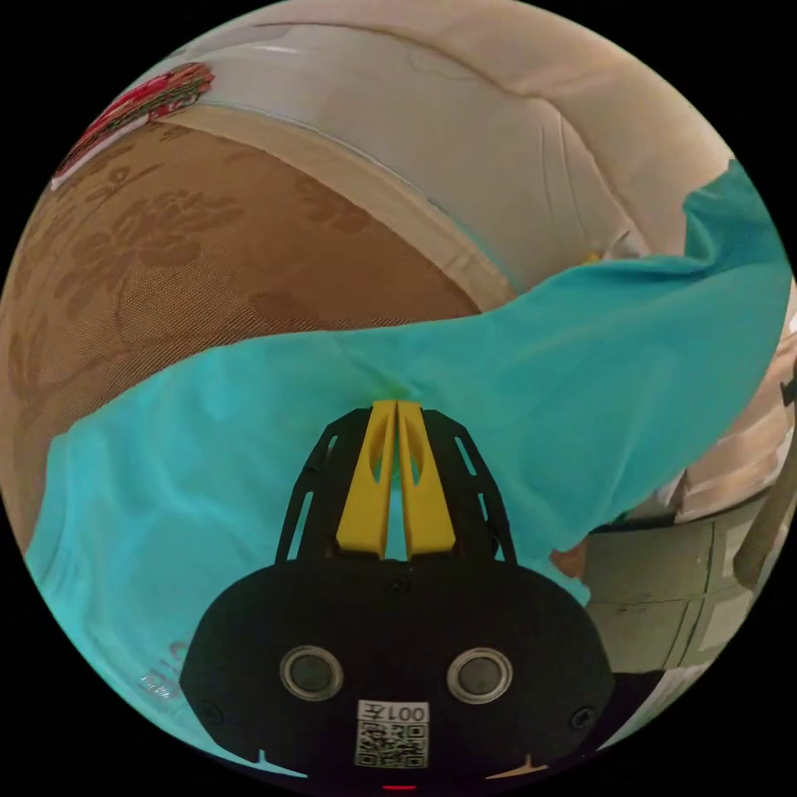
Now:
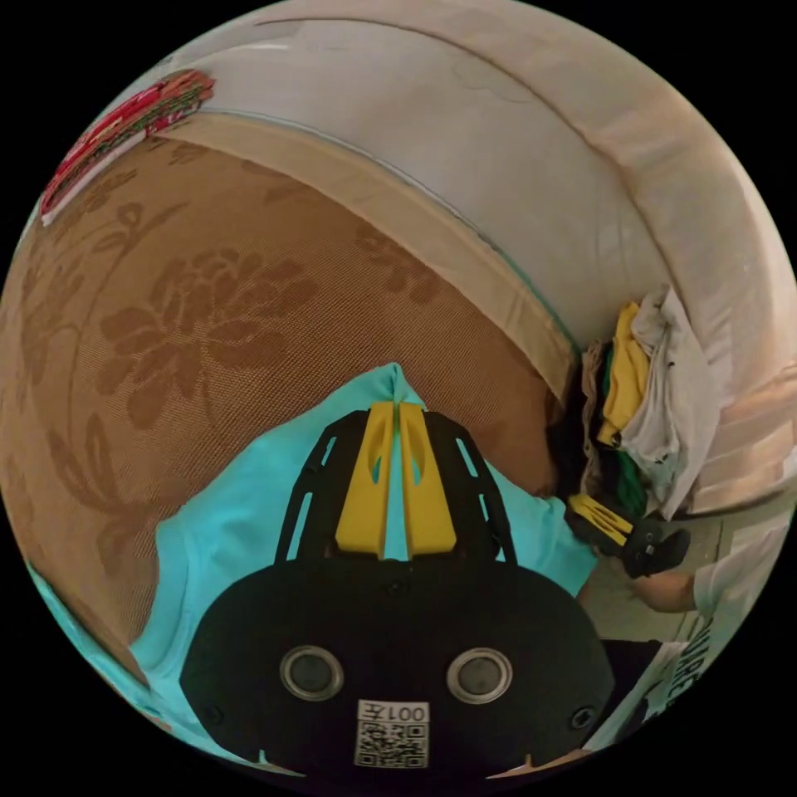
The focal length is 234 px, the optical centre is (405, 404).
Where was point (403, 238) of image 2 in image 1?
[339, 190]
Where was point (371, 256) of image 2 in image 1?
[304, 197]
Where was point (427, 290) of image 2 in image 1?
[355, 223]
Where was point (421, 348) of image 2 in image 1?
[343, 263]
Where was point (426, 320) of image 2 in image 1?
[352, 244]
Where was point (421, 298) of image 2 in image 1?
[346, 228]
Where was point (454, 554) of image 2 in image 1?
on the gripper
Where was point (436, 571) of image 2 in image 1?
on the gripper
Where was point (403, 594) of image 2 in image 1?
on the gripper
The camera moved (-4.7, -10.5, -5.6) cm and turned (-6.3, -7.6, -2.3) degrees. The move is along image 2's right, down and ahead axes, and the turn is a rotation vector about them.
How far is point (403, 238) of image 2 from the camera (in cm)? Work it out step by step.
Same point in image 1: (339, 190)
Lens distortion: too large to triangulate
Estimated depth ≈ 26.6 cm
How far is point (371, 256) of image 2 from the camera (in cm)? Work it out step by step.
Same point in image 1: (304, 197)
Lens distortion: too large to triangulate
Estimated depth ≈ 24.2 cm
